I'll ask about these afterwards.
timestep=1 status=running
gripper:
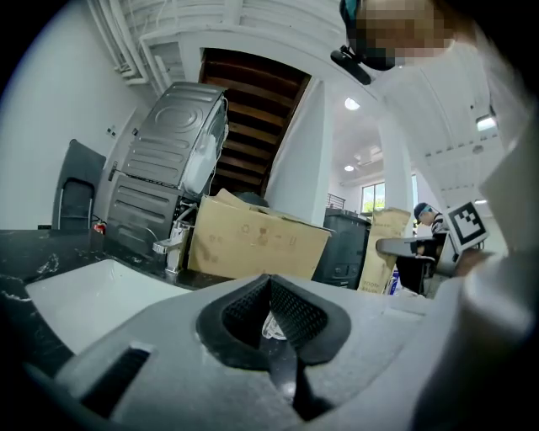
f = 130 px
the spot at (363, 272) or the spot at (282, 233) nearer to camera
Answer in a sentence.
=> The nearer one is the spot at (363, 272).
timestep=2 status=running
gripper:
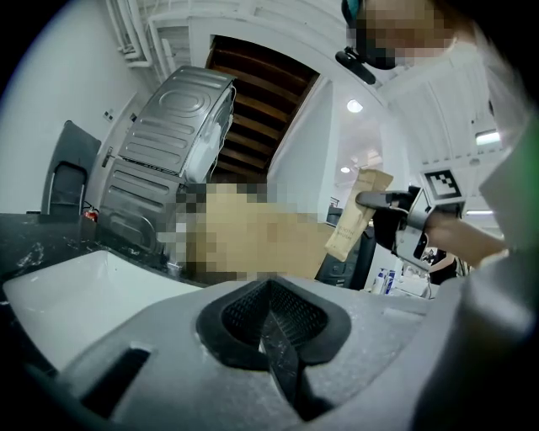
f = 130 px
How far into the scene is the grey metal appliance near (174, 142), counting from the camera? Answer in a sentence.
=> It's 21.8 in away.
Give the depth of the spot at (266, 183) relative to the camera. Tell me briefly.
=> Depth: 92.1 in.
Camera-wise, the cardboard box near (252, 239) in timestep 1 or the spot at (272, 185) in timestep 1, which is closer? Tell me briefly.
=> The cardboard box near (252, 239) in timestep 1, I think.
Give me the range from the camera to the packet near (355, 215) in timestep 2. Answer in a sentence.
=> It's 9.2 in away.
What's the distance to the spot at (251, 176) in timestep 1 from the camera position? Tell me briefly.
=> Maybe 90.3 in.
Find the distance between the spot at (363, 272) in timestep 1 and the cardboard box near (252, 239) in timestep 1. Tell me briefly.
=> roughly 13.5 in
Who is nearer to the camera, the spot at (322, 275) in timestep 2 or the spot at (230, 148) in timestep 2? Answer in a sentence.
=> The spot at (322, 275) in timestep 2 sits closer.
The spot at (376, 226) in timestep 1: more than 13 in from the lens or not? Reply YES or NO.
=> NO
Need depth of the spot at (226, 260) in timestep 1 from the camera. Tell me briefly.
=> Close to 17.1 in.
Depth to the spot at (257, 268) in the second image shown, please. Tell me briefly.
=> Looks like 17.3 in.
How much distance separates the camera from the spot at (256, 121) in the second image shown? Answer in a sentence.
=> That's 61.7 in.
